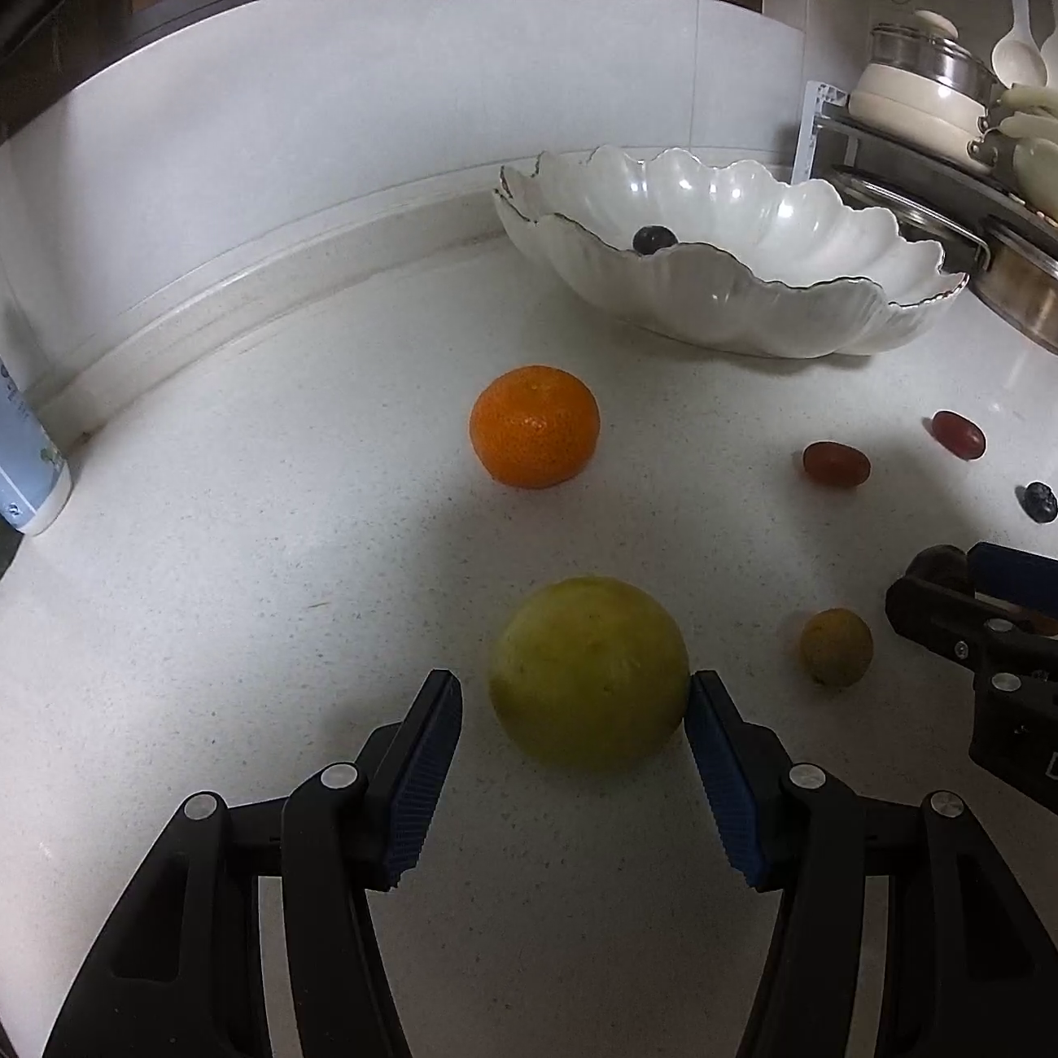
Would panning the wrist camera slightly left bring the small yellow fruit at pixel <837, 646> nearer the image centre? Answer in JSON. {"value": "no"}
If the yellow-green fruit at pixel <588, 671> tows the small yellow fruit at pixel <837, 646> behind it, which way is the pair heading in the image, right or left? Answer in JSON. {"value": "left"}
